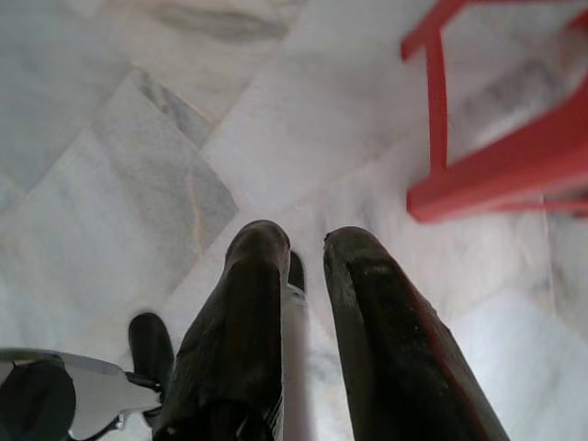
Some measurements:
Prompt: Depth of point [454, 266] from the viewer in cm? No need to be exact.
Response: 65 cm

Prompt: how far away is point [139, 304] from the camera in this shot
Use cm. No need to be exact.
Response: 68 cm

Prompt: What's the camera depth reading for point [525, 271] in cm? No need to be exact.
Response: 65 cm

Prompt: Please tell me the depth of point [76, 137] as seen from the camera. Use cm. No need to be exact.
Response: 70 cm

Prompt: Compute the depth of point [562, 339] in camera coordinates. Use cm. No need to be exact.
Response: 64 cm

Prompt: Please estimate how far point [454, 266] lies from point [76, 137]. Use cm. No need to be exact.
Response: 73 cm

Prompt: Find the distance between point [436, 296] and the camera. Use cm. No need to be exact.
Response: 65 cm

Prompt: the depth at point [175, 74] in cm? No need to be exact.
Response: 69 cm

